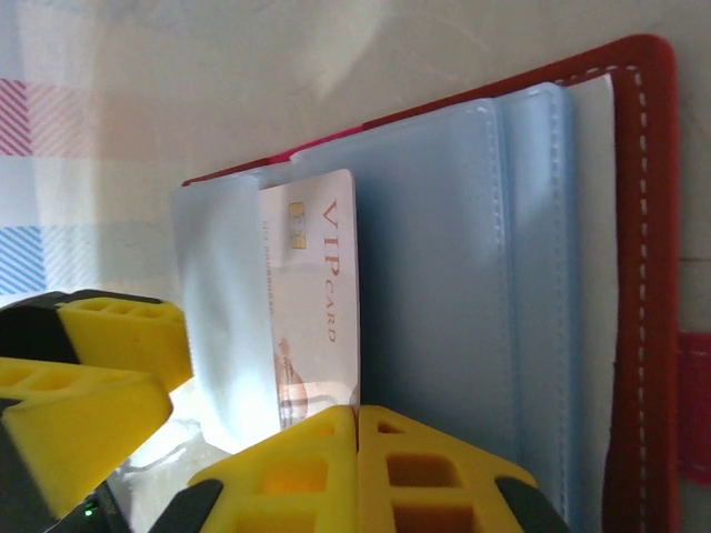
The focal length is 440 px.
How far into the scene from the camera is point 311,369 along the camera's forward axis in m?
0.10

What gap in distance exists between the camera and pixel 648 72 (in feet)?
0.20

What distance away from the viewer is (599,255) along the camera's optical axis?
66 mm

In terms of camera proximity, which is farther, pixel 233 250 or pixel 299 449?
pixel 233 250

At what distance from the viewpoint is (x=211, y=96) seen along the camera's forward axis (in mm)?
160

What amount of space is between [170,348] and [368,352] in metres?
0.11

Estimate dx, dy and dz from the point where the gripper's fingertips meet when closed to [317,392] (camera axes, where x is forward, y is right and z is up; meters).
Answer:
(0.010, -0.009, 0.006)

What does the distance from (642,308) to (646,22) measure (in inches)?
1.62

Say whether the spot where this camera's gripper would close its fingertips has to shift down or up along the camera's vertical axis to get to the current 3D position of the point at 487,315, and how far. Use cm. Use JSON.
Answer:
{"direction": "up", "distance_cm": 2.7}

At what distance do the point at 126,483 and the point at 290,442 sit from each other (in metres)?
0.32

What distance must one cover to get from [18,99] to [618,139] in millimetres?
645

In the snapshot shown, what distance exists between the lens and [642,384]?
65 mm

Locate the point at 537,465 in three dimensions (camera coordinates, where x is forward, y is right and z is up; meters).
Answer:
(0.073, 0.032, -0.034)

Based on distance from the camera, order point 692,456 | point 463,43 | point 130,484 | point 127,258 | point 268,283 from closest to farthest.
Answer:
point 692,456 < point 463,43 < point 268,283 < point 127,258 < point 130,484

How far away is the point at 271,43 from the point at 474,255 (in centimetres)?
9.7

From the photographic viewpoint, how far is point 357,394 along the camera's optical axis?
90 millimetres

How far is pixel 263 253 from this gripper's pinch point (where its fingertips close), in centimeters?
5.2

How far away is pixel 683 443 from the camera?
62mm

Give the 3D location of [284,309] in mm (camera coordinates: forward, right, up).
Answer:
(111, -17, -10)

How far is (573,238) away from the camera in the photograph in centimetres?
6.7

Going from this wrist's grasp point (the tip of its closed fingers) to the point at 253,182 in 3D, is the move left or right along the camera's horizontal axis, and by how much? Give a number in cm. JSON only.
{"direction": "left", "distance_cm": 2.8}

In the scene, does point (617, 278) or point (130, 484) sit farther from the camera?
point (130, 484)

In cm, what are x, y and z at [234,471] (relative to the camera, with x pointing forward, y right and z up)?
(6.6, -1.8, -3.1)

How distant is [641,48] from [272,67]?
3.87 inches

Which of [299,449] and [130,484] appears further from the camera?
[130,484]

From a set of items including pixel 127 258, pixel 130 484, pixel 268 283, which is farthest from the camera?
pixel 130 484

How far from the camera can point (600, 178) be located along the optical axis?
0.07 meters
